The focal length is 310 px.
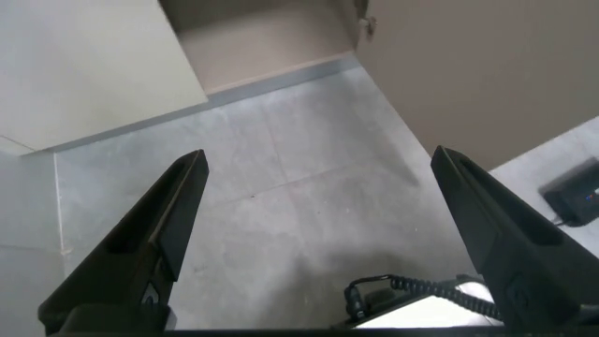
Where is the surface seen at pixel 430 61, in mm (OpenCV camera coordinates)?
(212, -181, 505)

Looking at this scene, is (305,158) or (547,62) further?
(305,158)

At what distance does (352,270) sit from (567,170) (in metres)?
0.62

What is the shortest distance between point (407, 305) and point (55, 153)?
2.797ft

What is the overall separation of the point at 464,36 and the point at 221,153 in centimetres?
55.8

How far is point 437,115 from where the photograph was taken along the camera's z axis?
1.812ft

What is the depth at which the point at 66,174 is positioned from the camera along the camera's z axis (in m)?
0.73

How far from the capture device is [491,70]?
16.33 inches

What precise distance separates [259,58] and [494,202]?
2.225 ft

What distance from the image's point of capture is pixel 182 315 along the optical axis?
0.65m

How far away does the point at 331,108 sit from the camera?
0.79m

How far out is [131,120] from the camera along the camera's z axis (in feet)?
2.23

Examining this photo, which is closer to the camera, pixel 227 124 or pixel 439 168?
pixel 439 168

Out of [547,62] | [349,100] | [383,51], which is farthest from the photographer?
[349,100]

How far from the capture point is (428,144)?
2.021 ft

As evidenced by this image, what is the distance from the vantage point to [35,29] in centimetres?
41.6

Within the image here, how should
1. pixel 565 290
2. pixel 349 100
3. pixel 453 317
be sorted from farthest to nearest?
pixel 349 100
pixel 453 317
pixel 565 290

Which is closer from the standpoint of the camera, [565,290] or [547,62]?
[565,290]

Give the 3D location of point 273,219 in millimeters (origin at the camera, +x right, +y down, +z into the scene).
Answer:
(-65, 112, 714)

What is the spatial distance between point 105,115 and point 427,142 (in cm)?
66.5

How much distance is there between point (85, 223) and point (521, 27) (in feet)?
2.93

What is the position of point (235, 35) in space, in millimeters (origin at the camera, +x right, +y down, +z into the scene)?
(-153, -313, 704)

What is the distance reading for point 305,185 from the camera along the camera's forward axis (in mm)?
737
